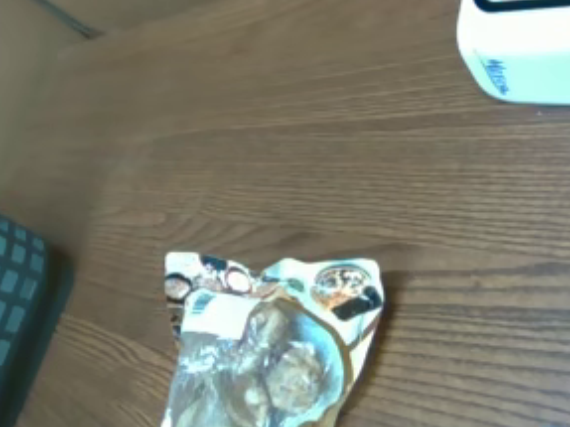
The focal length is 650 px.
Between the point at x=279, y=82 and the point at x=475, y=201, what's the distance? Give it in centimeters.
Estimated: 24.0 cm.
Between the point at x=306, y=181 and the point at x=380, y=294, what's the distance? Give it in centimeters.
Estimated: 13.5 cm.
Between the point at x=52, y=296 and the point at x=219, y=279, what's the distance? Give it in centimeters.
Estimated: 31.7 cm.
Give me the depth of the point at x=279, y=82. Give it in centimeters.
It's roughly 58.0 cm from the lens.
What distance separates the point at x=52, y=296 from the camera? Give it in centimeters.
About 66.0 cm.
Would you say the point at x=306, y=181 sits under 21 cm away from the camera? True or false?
false
